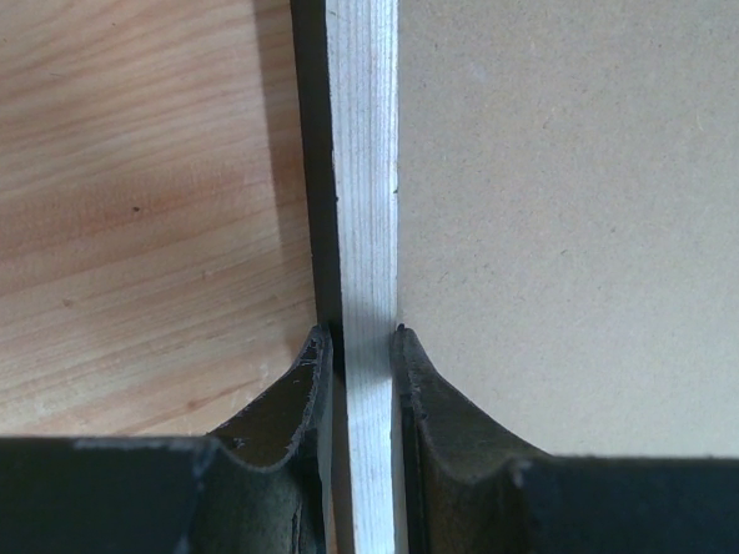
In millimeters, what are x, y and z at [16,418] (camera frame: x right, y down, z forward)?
(-85, 34, 130)

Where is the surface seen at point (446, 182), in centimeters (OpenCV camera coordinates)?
(2.1, -2.5, 14.6)

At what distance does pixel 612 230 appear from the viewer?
0.18 meters

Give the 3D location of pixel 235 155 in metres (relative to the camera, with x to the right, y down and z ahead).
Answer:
(-0.031, -0.028, 0.123)

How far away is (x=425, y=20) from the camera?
12.3 centimetres

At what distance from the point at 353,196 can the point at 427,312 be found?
5.2 cm

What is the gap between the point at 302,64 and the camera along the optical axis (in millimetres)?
118

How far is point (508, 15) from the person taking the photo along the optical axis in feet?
0.43

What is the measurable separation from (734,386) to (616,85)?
0.673ft

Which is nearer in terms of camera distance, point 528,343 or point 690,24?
point 690,24

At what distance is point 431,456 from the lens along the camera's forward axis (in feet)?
0.22

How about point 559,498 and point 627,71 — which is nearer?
point 559,498

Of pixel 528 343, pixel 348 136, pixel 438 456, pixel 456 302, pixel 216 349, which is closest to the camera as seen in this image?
pixel 438 456

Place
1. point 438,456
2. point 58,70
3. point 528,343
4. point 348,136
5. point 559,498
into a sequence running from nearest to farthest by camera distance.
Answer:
point 559,498 → point 438,456 → point 58,70 → point 348,136 → point 528,343

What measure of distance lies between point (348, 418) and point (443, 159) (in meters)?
0.08

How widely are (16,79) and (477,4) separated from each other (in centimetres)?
9.9

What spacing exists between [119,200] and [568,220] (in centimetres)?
13.0

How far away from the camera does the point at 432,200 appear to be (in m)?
0.15

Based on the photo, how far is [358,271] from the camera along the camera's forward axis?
13.7cm

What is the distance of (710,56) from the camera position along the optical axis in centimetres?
16.4

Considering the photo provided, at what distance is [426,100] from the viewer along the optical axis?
5.22 inches

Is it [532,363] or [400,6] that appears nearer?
[400,6]

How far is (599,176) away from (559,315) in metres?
0.05
